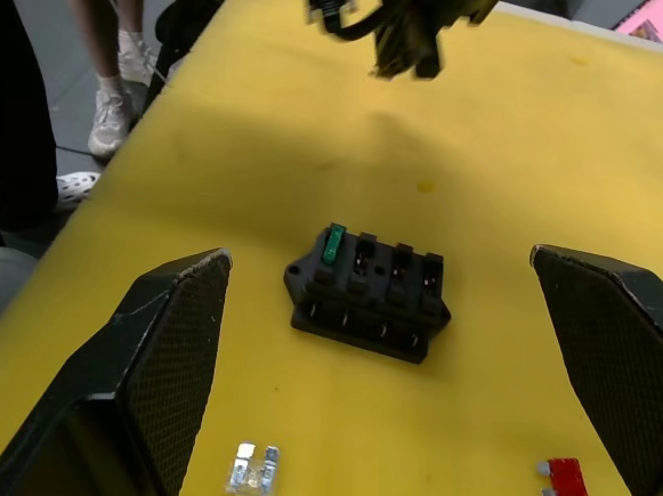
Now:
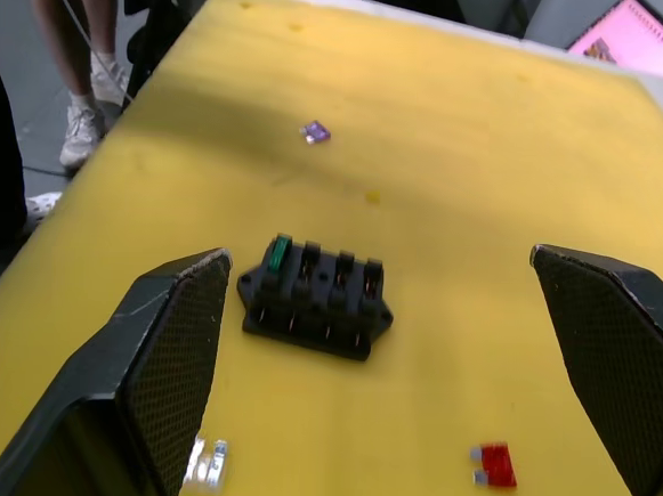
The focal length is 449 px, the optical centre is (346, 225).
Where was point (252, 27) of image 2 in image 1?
[292, 5]
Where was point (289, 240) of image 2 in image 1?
[343, 230]
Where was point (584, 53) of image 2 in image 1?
[631, 35]
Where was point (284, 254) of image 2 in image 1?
[339, 245]
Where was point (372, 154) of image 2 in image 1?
[421, 140]
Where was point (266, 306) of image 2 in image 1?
[318, 300]
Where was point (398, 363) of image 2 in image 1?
[457, 365]
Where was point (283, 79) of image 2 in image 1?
[326, 58]
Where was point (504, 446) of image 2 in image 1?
[575, 463]
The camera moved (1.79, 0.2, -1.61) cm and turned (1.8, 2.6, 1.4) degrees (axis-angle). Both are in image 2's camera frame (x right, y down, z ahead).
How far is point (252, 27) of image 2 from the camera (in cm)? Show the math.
Same point in image 1: (292, 5)
Lens distortion: small
With the camera's turn undone = (292, 5) rotated by (-1.8, -2.6, -1.4) degrees = (267, 22)
Disparity in x = 267 − 252 = 15 px
Pixels from centre = 267 − 346 = -79 px
Depth = (focal length × move right − pixels from centre × move ahead) ÷ disparity = (449 × 1.79 − (-79) × (-1.61)) ÷ 15 = (803.71 − 127.19) ÷ 15 = 676.52 ÷ 15 = 45.1 cm
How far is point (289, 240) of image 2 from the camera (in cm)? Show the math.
Same point in image 1: (343, 230)
Lens distortion: small
With the camera's turn undone = (343, 230) rotated by (-1.8, -2.6, -1.4) degrees = (323, 244)
Disparity in x = 323 − 289 = 34 px
Pixels from centre = 323 − 346 = -23 px
Depth = (focal length × move right − pixels from centre × move ahead) ÷ disparity = (449 × 1.79 − (-23) × (-1.61)) ÷ 34 = (803.71 − 37.03) ÷ 34 = 766.68 ÷ 34 = 22.5 cm
